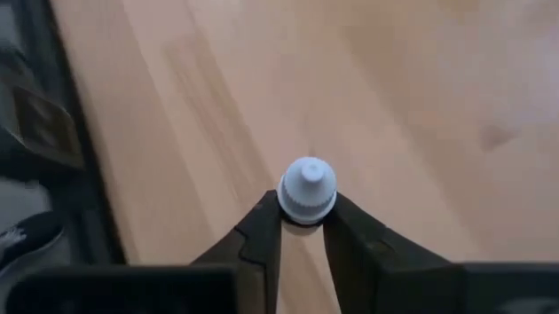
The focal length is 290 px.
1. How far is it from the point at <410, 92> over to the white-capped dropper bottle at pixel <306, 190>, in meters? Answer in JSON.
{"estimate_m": 0.162}
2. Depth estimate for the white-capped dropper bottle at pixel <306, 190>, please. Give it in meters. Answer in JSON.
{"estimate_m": 0.081}
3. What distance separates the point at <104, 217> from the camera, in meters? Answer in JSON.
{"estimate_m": 0.167}
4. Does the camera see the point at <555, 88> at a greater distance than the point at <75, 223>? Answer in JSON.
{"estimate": true}
